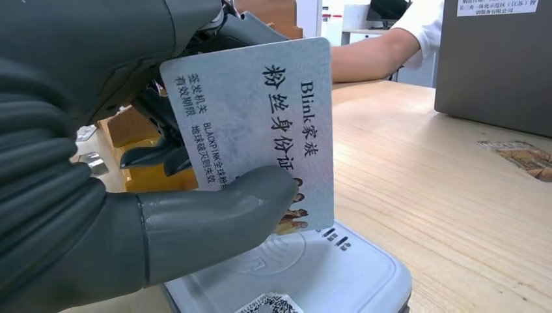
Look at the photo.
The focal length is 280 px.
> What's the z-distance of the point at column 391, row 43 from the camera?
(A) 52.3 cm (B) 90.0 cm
(A)
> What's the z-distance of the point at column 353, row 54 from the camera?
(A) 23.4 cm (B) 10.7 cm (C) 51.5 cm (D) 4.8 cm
(C)
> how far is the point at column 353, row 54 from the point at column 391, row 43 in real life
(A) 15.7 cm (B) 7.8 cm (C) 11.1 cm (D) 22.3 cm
(B)
